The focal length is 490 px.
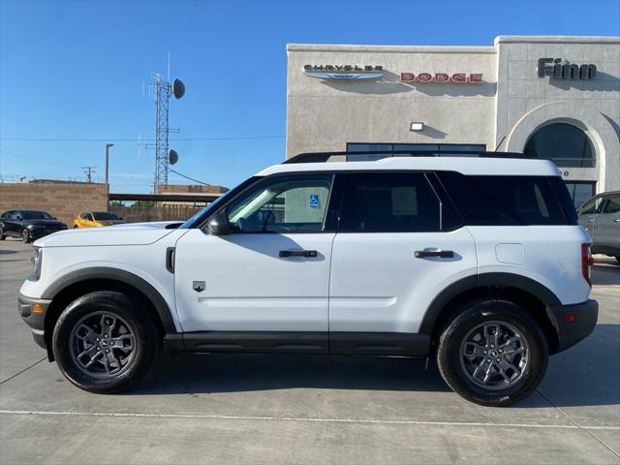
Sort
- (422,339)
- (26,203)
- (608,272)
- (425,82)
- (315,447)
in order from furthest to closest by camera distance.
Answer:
(26,203), (425,82), (608,272), (422,339), (315,447)

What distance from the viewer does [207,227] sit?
4.02 metres

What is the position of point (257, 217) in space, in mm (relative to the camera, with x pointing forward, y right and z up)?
(4152, -450, 128)

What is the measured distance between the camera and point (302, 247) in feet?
13.0

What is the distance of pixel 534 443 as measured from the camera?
11.3 ft

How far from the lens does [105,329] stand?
13.8 feet

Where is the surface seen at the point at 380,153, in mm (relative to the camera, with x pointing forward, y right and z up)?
(4207, 607, 682)

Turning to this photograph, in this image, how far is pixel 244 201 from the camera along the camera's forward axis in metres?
4.19

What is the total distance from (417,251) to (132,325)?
2.45 meters

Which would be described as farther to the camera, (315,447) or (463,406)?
(463,406)

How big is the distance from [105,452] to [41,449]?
17.4 inches

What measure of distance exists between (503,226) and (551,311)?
0.78 m

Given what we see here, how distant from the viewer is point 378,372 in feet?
15.8

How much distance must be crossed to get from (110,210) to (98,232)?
3627 centimetres

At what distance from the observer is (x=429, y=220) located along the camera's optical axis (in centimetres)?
405

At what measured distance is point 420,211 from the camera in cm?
409

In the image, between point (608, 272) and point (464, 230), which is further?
point (608, 272)

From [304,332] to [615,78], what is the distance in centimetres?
1738

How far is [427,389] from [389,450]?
4.03ft

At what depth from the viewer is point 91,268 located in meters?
4.10

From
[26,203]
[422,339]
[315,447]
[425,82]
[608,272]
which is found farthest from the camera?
[26,203]

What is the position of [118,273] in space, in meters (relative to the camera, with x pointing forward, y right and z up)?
(4.07, -1.60, -0.34)

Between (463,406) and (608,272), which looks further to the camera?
(608,272)
